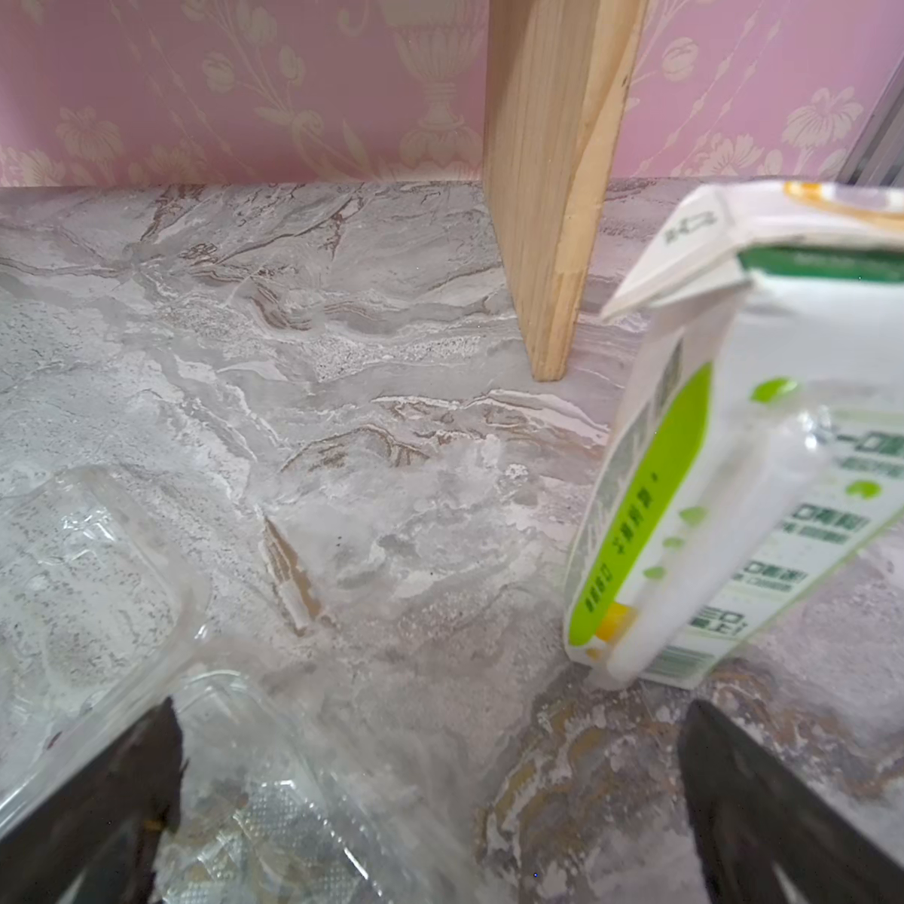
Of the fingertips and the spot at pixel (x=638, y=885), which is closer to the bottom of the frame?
The spot at pixel (x=638, y=885).
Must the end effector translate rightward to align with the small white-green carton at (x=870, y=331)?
Yep.
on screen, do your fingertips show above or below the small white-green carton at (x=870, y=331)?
Below.
